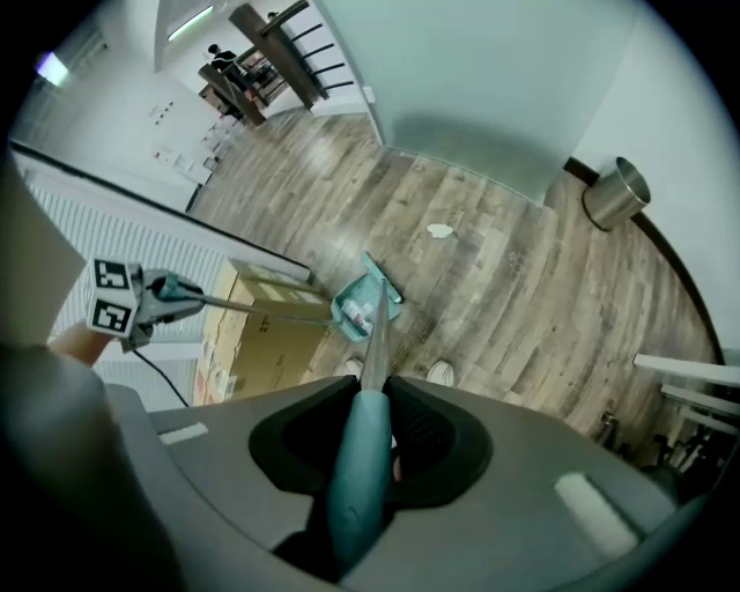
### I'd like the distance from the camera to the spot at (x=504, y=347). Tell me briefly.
Roughly 22.2 inches.

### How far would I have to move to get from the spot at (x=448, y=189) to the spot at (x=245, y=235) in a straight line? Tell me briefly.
About 59.1 inches, straight-line.

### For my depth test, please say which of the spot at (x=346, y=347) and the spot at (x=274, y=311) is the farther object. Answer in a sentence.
The farther one is the spot at (x=346, y=347).

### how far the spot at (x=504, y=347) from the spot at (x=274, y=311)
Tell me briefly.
Looks like 32.7 inches.

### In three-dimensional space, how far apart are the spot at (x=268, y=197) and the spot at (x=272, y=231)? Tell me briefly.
Estimated: 15.0 inches.

